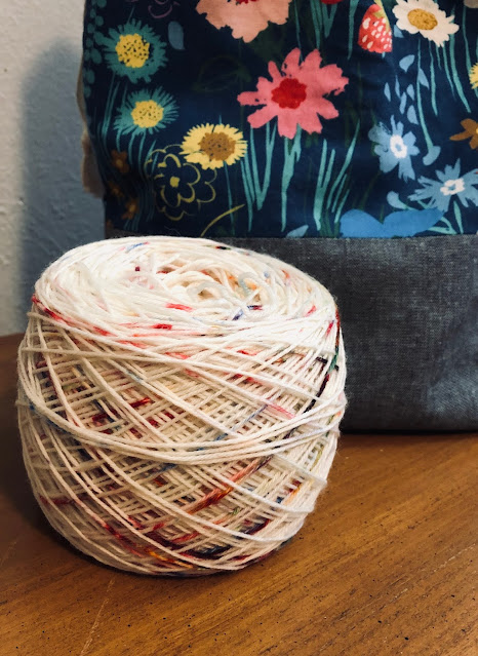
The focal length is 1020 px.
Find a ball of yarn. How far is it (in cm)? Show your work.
Location: (177, 400)
Opposite edges: (168, 237), (190, 573)
Apparent size = sqrt((190 - 168)^2 + (573 - 237)^2) = 337 px
Physical size ≈ 10.8 cm
Distance = focal length * physical size / apparent size = 1020 * 10.8 / 337 = 32.7 cm
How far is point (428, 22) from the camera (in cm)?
40.3
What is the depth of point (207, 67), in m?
0.405
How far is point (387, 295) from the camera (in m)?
0.406
